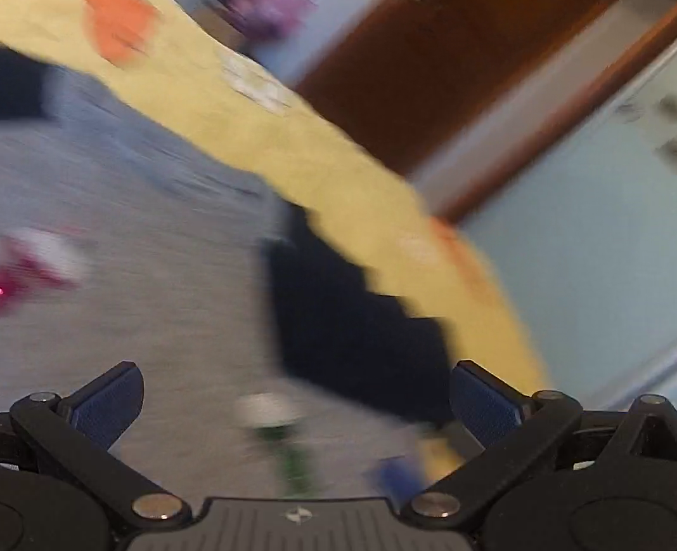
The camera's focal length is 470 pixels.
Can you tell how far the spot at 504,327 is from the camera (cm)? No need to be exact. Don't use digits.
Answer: Seventy centimetres
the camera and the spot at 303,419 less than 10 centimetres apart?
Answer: No
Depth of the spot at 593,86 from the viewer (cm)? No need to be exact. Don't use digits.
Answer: One hundred twenty-three centimetres
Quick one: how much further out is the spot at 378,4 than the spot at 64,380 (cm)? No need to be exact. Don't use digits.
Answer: One hundred eighty centimetres
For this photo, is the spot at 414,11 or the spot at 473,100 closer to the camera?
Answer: The spot at 414,11
